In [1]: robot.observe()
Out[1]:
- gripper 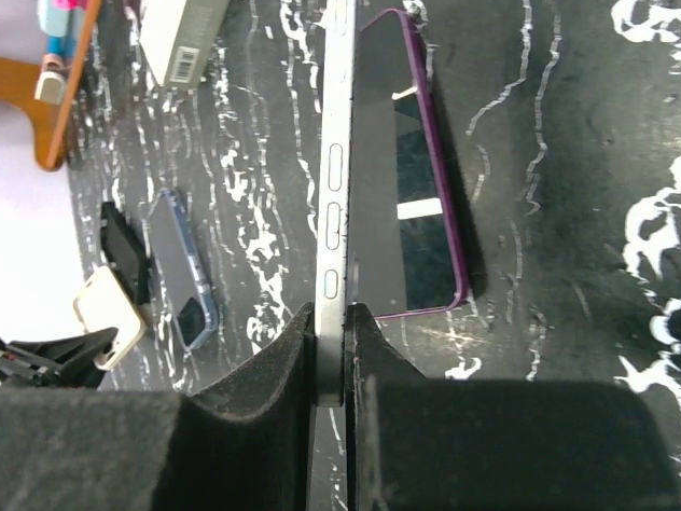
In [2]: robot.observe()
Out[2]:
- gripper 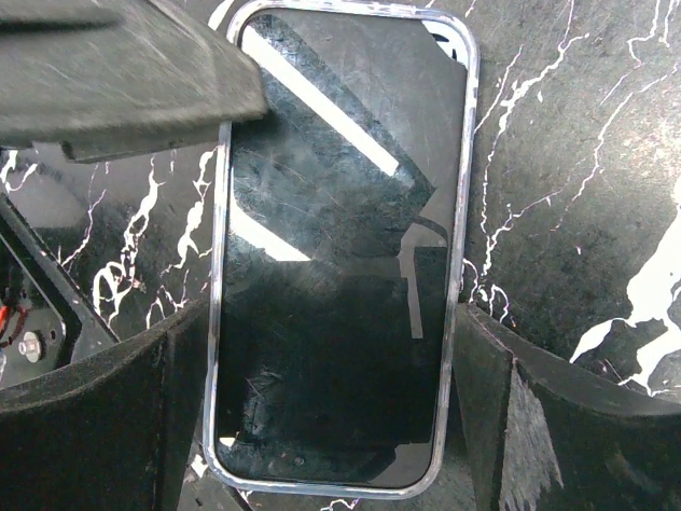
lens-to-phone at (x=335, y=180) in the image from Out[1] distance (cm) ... 11.4
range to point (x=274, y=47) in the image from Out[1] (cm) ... 30.6
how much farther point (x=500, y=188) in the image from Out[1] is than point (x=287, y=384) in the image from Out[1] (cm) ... 11.2
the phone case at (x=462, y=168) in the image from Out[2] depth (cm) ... 14.2
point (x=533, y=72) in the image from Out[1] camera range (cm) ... 17.8
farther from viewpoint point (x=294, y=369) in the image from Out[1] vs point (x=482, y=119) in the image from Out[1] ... point (x=482, y=119) in the image from Out[1]
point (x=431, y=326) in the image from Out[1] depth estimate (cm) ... 23.3
